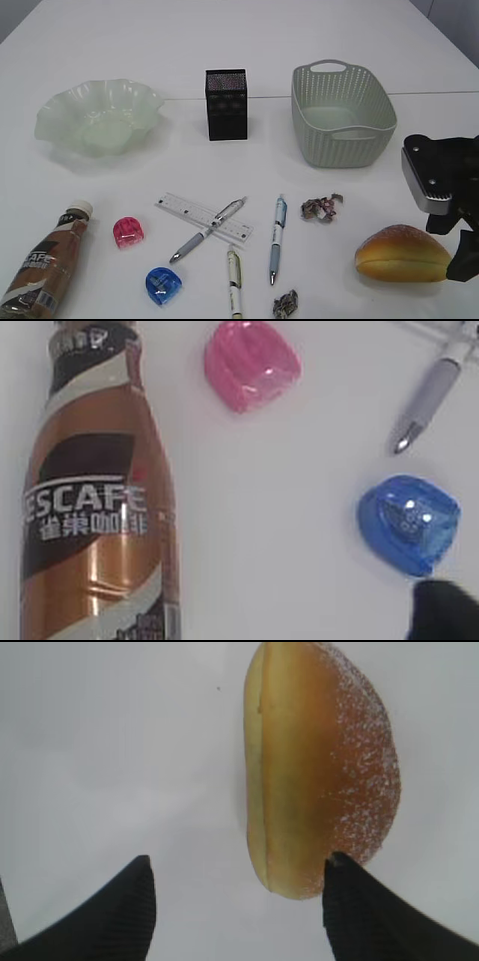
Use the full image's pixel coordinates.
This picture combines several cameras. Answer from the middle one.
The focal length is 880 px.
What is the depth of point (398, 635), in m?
0.377
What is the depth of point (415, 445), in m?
0.410
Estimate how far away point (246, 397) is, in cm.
38.4
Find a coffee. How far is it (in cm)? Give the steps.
Location: (99, 533)
Edge pixels: (26, 481), (171, 481)
Size in the image = 171 − 26 = 145 px
Actual size ≈ 5.3 cm
Depth = focal length × actual size / size in the image = 880 × 5.3 / 145 = 32.2 cm
